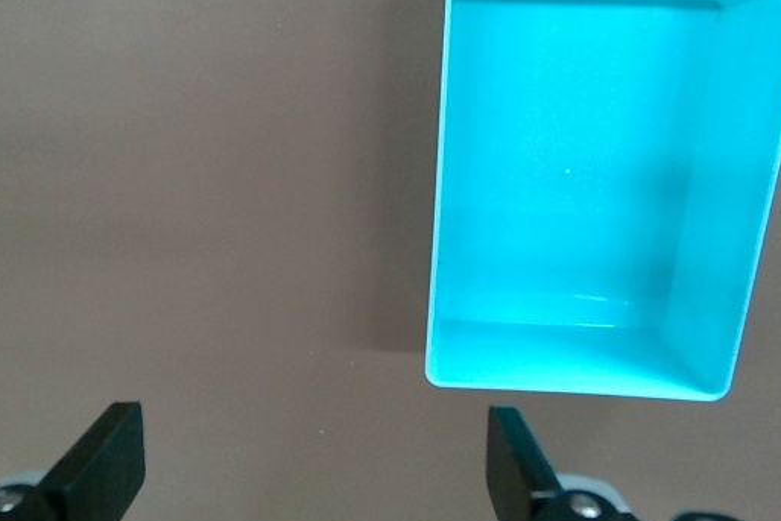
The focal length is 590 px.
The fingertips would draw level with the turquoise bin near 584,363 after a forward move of 324 mm.
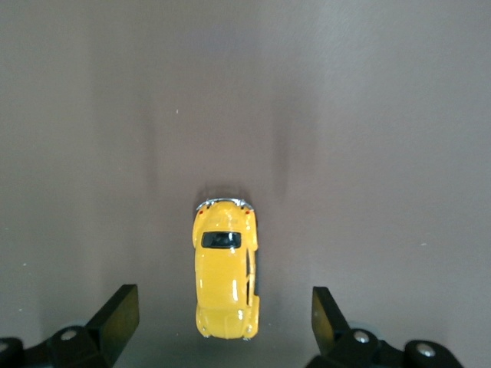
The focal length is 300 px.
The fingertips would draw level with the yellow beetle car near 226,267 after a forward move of 31 mm.
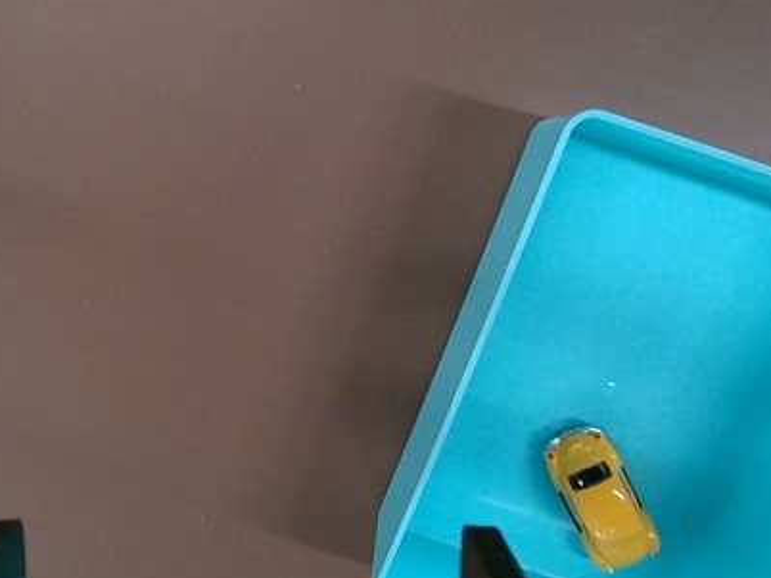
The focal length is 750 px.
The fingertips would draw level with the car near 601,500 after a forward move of 299 mm.
